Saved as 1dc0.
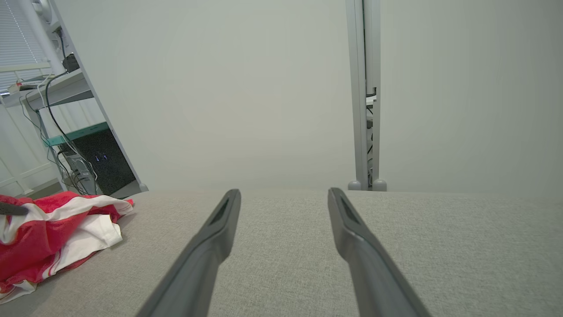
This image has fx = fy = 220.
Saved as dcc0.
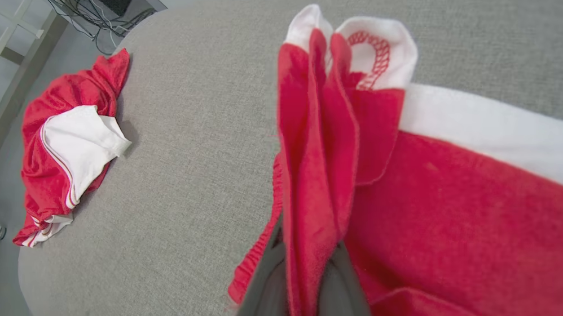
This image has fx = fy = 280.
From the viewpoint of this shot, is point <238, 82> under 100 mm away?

No.

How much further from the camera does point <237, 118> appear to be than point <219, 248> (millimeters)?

Roughly 51 mm.

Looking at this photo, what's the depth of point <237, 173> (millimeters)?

Roughly 228 mm.

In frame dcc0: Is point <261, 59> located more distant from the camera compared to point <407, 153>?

Yes.

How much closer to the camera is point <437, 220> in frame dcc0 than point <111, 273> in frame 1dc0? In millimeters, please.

150 mm.

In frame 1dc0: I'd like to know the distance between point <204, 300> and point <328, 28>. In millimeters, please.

Roughly 588 mm.

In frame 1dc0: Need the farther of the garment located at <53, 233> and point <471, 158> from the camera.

Point <471, 158>.

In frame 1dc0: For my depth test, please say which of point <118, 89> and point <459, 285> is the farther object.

Point <118, 89>.

